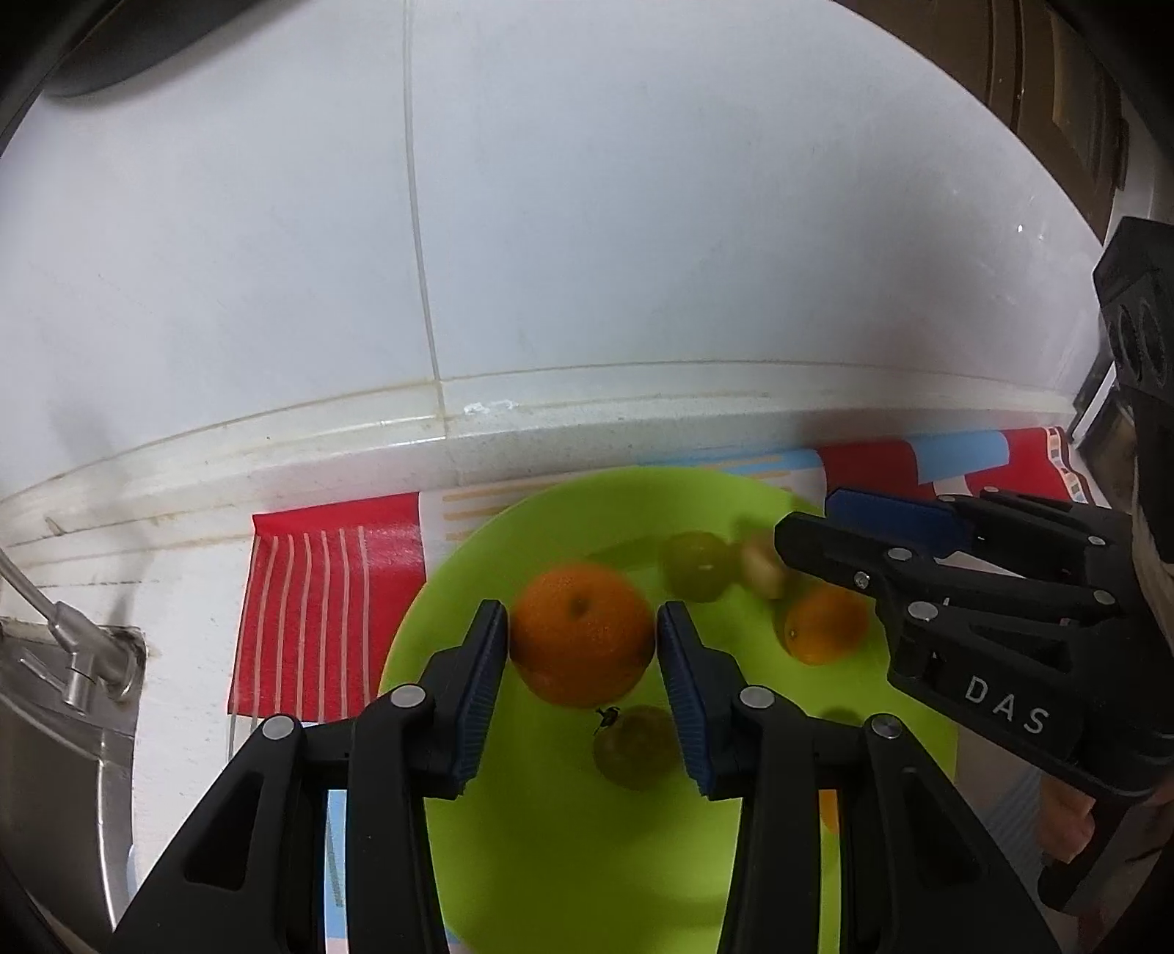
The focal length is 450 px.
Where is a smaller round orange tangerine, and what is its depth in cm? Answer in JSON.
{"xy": [580, 624], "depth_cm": 9.7}
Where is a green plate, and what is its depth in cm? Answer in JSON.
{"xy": [548, 856], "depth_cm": 10.8}
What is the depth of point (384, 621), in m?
0.16
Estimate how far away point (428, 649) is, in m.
0.14
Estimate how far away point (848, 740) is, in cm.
6.3
